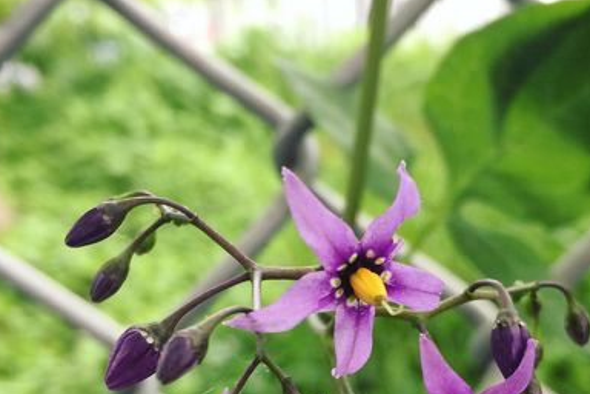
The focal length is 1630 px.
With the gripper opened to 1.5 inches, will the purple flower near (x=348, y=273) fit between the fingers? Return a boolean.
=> True
